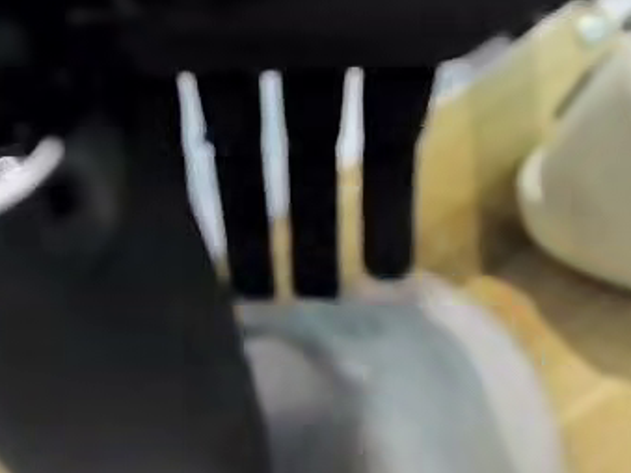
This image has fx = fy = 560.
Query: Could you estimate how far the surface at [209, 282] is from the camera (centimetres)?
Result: 7.7
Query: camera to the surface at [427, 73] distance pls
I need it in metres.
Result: 0.106
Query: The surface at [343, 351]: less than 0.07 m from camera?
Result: no
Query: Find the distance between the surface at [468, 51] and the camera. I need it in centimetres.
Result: 6.5
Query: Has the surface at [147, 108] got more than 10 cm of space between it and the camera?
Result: no
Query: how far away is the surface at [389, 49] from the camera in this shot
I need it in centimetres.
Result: 6.2
